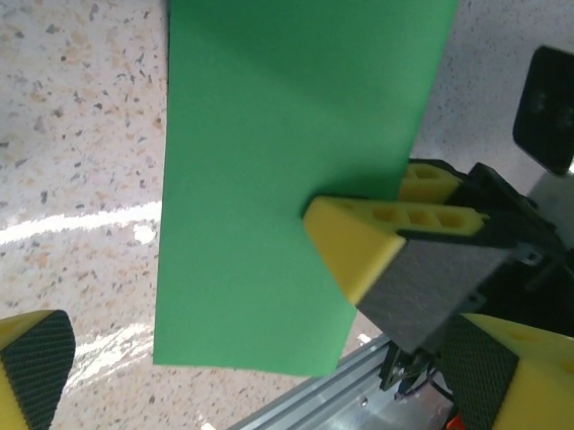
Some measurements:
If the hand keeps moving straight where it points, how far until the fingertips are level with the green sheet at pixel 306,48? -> 7.7 cm from the fingertips.
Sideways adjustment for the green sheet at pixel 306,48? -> I'd say 1.6 cm to the right.
